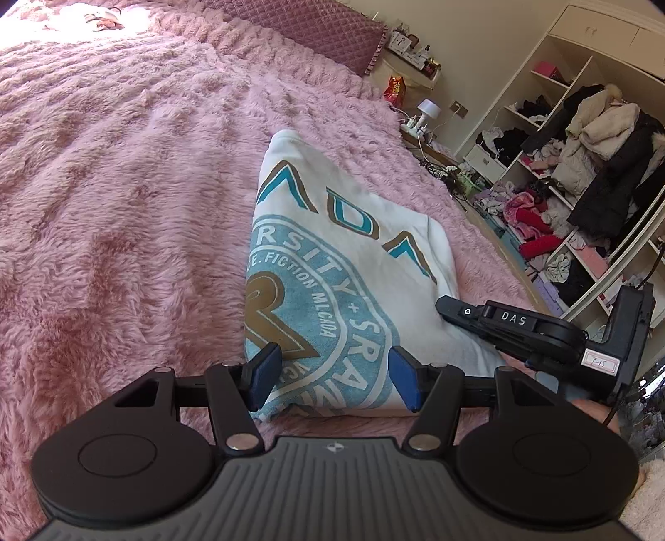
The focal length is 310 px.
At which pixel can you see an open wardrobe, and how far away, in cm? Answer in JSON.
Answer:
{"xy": [582, 166], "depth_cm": 149.2}

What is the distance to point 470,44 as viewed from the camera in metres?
1.746

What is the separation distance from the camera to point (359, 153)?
642 millimetres

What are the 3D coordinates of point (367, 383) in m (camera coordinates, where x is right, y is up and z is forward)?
(0.019, -0.061, 0.172)

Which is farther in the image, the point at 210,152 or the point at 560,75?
the point at 560,75

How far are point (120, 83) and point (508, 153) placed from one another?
2633 mm

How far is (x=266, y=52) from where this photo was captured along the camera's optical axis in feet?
3.680

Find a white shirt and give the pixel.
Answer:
(353, 258)

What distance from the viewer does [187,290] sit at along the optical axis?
0.180 meters

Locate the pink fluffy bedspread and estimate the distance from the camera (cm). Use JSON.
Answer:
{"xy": [124, 187], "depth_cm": 20.7}

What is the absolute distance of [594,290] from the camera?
1.323 metres

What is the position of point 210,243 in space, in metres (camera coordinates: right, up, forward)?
(-0.094, 0.025, 0.224)

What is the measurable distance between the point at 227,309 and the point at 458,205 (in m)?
1.055

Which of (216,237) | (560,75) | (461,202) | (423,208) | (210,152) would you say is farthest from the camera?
(560,75)

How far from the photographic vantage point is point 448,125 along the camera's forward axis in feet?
7.459

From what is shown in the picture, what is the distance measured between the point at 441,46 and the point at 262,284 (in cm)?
246.6

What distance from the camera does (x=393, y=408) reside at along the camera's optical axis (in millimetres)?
179

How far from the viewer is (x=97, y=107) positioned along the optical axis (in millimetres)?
267

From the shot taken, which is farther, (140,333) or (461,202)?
(461,202)

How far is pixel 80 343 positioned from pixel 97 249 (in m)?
0.068
